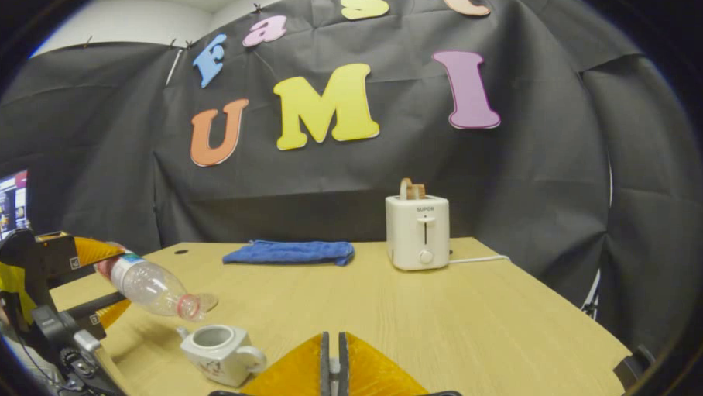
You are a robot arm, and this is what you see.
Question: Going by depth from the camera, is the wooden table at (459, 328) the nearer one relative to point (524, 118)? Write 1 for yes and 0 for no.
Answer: 1

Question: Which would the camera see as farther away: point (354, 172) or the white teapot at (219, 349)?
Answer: Point (354, 172).

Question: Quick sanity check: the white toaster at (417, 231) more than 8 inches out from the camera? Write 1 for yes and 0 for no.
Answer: 1

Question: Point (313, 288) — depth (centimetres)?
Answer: 42.6 centimetres.

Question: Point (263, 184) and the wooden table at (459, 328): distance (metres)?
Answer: 0.756 metres.

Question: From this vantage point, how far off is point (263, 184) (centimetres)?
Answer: 81.2 centimetres.

